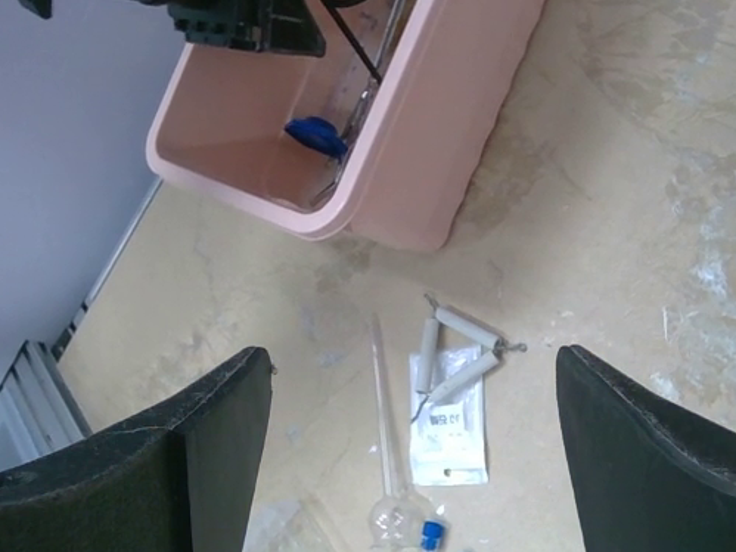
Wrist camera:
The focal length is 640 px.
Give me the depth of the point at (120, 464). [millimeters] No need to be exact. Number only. 82
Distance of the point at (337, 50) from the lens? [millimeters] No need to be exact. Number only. 565
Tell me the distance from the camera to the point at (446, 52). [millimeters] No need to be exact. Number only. 379
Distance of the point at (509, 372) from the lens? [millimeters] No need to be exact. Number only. 430
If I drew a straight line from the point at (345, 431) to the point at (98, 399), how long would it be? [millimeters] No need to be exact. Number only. 341
